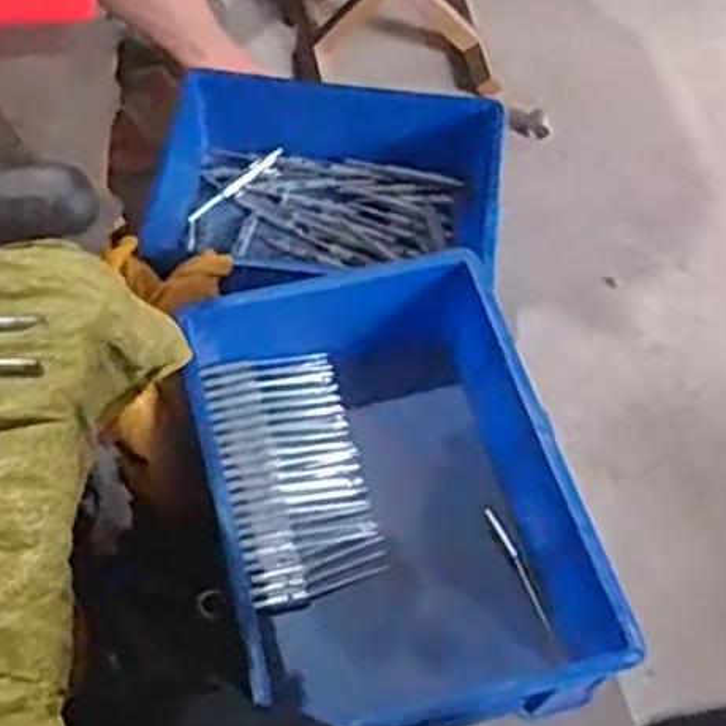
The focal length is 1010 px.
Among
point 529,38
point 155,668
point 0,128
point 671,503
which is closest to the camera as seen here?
point 0,128

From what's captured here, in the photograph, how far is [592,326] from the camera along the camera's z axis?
49.24 inches

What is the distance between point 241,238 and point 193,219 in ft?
0.237

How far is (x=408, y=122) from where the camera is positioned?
1.288 meters

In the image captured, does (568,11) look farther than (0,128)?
Yes

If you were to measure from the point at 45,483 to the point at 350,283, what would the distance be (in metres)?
0.514

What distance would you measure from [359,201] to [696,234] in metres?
0.439

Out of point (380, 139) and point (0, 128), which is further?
point (380, 139)

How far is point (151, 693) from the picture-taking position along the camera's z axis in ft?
2.944

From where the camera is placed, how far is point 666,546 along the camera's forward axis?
1.121 meters

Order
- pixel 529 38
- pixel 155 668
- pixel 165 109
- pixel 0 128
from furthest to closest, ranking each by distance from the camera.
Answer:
pixel 529 38 → pixel 165 109 → pixel 155 668 → pixel 0 128

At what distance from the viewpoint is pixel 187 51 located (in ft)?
4.039

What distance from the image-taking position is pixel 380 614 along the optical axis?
3.062 ft

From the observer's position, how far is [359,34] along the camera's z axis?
56.70 inches

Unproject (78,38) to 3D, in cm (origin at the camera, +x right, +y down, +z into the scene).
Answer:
(-19.4, -22.1, 67.0)

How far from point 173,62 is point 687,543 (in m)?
0.823

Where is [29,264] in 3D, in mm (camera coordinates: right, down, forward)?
(-184, -54, 548)

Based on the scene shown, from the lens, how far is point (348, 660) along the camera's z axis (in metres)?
0.909

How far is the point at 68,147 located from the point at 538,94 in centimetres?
95.1

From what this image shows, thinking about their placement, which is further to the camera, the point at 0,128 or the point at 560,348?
the point at 560,348

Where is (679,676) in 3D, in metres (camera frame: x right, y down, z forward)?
(0.314, 0.311, 1.056)

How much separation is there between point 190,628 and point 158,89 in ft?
2.222

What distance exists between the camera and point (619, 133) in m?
1.399
